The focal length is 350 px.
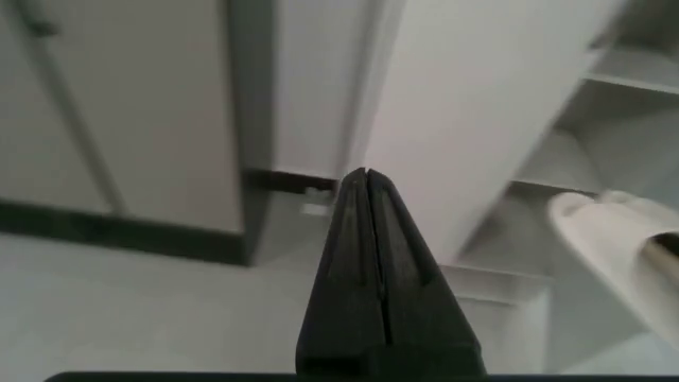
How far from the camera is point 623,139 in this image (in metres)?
0.704

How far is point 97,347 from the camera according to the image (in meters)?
0.771

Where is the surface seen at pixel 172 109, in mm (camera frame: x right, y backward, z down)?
(-275, -563, -144)

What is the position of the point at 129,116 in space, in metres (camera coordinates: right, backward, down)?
(-0.355, -0.576, -0.137)

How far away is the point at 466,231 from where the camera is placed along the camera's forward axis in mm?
779

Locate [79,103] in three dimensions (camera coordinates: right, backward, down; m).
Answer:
(-0.432, -0.562, -0.155)

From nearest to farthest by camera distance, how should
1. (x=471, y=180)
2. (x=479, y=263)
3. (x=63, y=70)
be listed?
1. (x=63, y=70)
2. (x=471, y=180)
3. (x=479, y=263)

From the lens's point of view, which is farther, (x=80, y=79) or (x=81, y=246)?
(x=81, y=246)

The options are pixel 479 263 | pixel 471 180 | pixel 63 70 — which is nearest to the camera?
pixel 63 70

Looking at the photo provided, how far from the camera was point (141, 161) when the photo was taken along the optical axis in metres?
0.655

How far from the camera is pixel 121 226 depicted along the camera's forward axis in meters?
0.912

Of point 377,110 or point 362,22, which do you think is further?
point 362,22

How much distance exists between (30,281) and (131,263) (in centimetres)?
22.7

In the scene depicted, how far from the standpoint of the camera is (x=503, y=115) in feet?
1.803

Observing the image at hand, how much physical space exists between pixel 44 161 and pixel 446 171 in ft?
2.574

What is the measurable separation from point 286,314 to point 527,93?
72.4cm

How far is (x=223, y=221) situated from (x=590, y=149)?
859mm

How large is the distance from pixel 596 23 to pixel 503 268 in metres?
0.594

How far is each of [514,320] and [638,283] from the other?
710 mm

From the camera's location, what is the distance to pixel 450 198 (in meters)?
0.701

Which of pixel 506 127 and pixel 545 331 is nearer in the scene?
pixel 506 127

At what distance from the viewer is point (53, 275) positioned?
85.7 centimetres

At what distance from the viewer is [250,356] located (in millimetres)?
809
